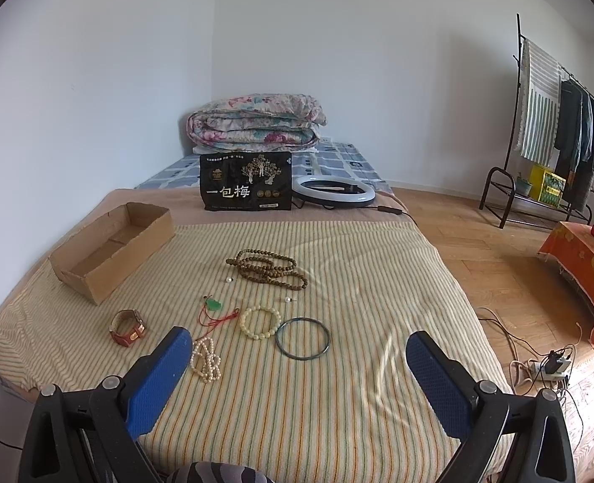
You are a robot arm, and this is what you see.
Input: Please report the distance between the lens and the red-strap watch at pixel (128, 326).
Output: ~31.0 centimeters
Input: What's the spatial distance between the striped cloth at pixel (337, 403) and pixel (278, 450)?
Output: ~8.4 centimeters
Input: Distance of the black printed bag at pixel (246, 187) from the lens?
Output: ~63.0 centimeters
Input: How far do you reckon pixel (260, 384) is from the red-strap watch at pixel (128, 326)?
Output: ~21.9 centimeters
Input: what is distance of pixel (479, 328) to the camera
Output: ~33.3 centimeters
